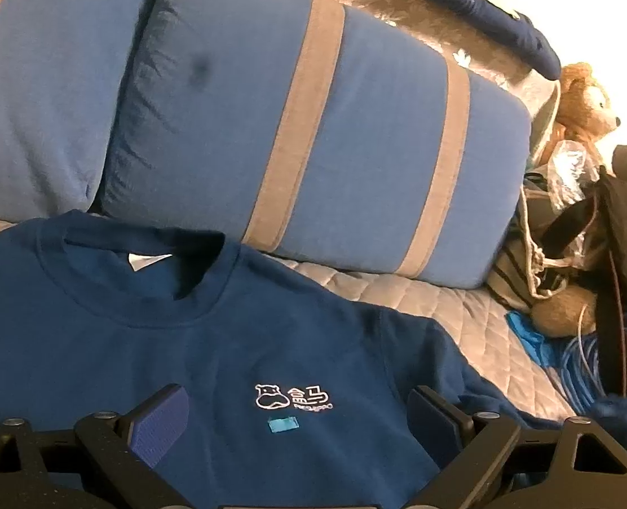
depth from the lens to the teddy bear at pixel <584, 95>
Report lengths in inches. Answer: The camera is 29.6 in from the teddy bear at pixel <584, 95>.
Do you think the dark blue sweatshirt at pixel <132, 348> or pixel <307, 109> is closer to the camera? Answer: It looks like the dark blue sweatshirt at pixel <132, 348> is nearer.
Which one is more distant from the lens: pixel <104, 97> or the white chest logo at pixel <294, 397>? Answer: My answer is pixel <104, 97>.
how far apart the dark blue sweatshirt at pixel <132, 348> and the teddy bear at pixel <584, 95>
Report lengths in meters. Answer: Around 0.997 m, point to point.
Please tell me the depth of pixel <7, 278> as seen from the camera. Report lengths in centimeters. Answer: 25.9 cm or so.
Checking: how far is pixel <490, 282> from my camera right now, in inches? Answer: Roughly 24.4 in from the viewpoint.
